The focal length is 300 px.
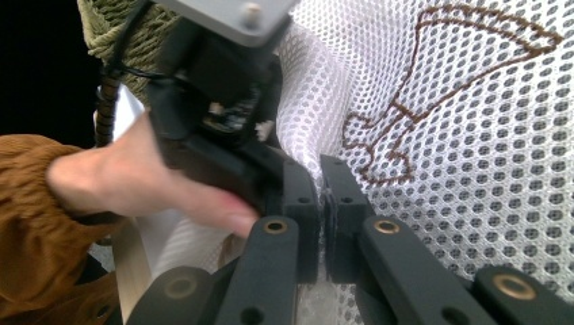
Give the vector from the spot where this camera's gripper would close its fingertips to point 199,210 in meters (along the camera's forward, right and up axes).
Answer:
(0.028, -0.050, -0.017)

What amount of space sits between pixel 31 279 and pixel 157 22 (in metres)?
0.204

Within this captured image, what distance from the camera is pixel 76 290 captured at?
0.404 metres

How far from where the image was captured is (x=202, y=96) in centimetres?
12.5

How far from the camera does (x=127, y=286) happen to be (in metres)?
0.226

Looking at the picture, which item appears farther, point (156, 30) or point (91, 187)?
point (156, 30)

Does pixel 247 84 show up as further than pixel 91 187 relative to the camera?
No

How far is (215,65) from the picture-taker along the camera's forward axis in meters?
0.104

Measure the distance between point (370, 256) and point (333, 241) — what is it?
1.7 centimetres

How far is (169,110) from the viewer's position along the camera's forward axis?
121mm

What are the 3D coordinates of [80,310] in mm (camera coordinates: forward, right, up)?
(350, -247, -179)

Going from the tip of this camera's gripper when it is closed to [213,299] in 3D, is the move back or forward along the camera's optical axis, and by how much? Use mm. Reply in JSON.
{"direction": "back", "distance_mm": 57}

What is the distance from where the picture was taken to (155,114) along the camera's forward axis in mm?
123

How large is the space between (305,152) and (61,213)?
187mm

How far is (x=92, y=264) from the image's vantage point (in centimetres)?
47.4

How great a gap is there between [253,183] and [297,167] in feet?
0.082

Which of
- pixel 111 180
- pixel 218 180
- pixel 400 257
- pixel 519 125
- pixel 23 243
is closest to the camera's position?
pixel 400 257

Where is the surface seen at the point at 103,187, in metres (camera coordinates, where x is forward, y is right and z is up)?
(0.169, -0.106, -0.015)

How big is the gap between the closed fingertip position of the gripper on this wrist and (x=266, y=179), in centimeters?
2.1

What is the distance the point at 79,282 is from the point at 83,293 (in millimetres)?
84

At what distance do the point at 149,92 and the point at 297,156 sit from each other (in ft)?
0.241

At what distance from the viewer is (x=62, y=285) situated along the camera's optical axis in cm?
21.3

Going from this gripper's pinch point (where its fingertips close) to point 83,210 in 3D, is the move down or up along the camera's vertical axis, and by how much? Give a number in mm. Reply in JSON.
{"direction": "down", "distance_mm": 26}

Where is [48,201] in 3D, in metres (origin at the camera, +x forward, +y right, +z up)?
(0.196, -0.160, -0.026)

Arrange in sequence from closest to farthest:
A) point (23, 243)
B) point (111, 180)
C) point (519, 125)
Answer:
point (519, 125)
point (111, 180)
point (23, 243)

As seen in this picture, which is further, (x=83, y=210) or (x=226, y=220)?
(x=83, y=210)

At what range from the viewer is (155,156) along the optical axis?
0.147m
